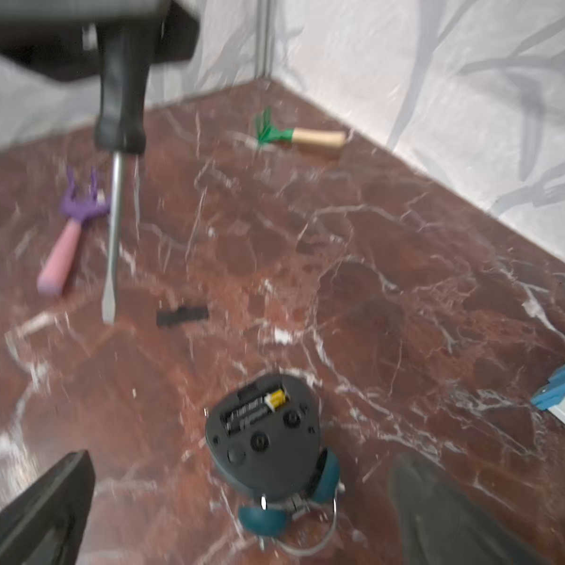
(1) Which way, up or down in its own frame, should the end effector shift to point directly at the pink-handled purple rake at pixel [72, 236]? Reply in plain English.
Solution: For pointing at the pink-handled purple rake at pixel [72, 236], the required vertical shift in the tool frame is down.
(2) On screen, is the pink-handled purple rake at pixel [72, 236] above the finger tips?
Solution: Yes.
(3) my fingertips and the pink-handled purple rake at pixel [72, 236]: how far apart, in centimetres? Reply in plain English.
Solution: From the fingertips, the distance to the pink-handled purple rake at pixel [72, 236] comes to 39.2 cm.
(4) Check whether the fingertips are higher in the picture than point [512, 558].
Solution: Yes.
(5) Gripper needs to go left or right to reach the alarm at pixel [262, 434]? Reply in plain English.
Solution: In the photo, the alarm at pixel [262, 434] is found to the right of the gripper.
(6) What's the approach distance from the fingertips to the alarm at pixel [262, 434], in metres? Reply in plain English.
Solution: Along where the gripper points, the separation between its tips and the alarm at pixel [262, 434] is 0.101 m.
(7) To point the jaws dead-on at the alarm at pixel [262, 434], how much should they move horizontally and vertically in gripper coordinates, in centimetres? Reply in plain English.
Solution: To line the gripper up with the alarm at pixel [262, 434] in its own frame, it should move 1.5 cm right and 10.9 cm down.
